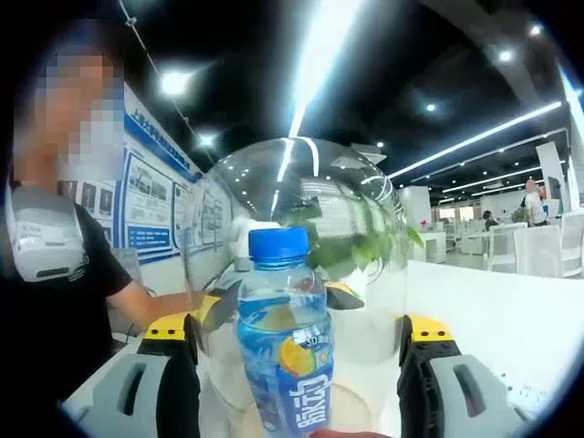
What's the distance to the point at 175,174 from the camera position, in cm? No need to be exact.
262 cm.
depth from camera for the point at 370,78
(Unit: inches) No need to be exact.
About 72 in.
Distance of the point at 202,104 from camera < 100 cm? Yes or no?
no
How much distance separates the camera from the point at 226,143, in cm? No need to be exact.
Estimated at 332 cm.
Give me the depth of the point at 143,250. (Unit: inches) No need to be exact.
Its depth is about 66 in.
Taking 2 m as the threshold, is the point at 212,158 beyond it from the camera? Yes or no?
yes
